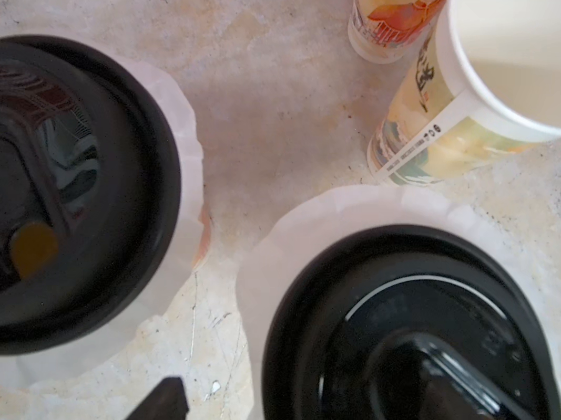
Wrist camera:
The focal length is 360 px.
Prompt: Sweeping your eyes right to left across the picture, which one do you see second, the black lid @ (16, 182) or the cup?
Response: the black lid

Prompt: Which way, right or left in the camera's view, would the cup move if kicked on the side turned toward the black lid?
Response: right

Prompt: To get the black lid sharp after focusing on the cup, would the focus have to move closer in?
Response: yes

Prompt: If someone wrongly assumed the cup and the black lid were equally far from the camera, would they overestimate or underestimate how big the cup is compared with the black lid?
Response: underestimate

